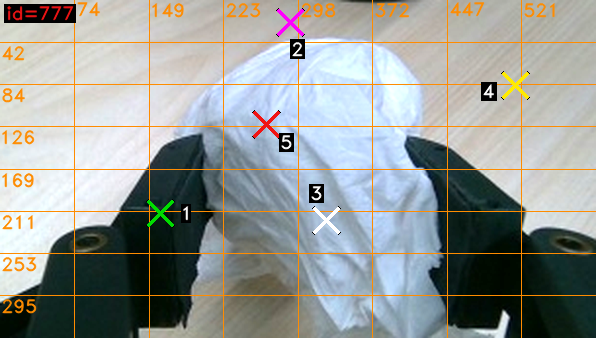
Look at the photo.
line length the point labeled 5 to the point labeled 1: 3.0cm
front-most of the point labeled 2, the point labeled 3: The point labeled 3
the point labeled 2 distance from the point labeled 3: 14.0cm
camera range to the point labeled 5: 9.0cm
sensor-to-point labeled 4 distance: 20.1cm
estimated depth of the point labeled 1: 7.3cm
